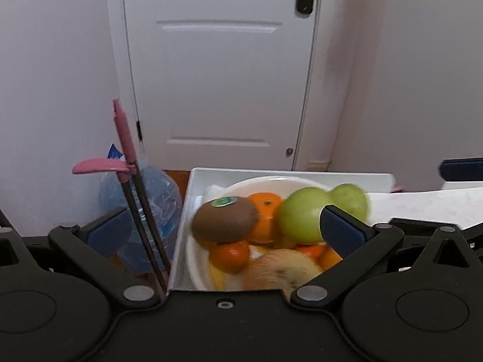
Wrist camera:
Q1. Could you estimate how far the kiwi at (228, 218) is from the camera? No need to be exact.
A1. 25 centimeters

Q2. Can the hand, opened 7 centimeters, get around the kiwi at (228, 218)?
A2. Yes

Q3. Report the longest visible dimension of the kiwi at (228, 218). No need to be exact.
A3. 6 centimeters

Q4. Estimate the camera's range to the bowl. No need to be exact.
A4. 25 centimeters

